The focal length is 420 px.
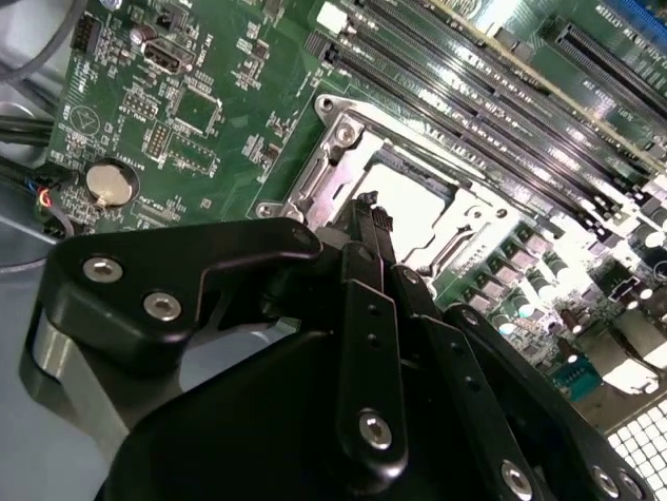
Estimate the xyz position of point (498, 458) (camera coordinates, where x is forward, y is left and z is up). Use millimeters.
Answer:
(69, -27, -34)

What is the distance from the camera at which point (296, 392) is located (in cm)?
7.5

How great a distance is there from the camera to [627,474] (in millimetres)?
83

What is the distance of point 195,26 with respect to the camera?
155 millimetres

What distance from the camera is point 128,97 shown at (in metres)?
0.169

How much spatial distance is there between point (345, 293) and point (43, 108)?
174 millimetres

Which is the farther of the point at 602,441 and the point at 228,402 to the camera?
the point at 602,441

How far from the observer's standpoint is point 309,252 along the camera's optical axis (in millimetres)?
110

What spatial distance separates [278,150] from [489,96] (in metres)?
0.089

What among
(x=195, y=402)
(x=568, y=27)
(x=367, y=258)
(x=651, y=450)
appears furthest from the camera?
(x=651, y=450)

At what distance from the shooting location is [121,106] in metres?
0.171

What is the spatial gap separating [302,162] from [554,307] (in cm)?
15.4

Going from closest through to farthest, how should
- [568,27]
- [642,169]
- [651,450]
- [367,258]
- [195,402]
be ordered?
[195,402]
[367,258]
[568,27]
[642,169]
[651,450]

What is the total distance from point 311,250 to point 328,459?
0.057 meters

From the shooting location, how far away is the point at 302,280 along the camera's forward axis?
11.2 cm

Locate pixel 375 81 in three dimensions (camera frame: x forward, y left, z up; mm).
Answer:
(162, -16, 66)

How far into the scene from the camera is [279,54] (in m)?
0.160

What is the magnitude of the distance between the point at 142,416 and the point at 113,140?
15.1 cm

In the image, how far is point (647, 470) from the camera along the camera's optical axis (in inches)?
7.79

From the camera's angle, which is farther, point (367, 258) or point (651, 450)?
point (651, 450)

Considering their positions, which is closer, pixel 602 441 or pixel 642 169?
pixel 602 441

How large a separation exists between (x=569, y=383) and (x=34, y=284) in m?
0.282

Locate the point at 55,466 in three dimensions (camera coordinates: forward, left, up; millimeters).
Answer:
(293, 197, -153)
